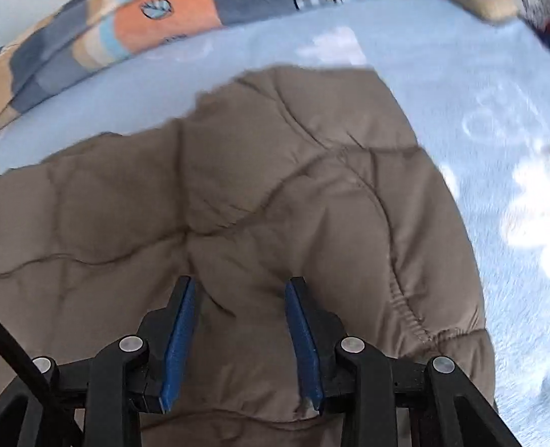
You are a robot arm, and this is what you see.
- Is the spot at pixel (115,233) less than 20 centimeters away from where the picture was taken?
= Yes
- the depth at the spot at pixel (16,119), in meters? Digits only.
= 0.479
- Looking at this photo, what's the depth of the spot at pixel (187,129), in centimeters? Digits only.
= 17.1
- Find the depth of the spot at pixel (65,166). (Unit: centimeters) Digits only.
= 17.6
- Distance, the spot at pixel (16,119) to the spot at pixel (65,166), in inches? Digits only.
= 21.7
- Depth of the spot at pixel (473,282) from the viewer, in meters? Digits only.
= 0.112
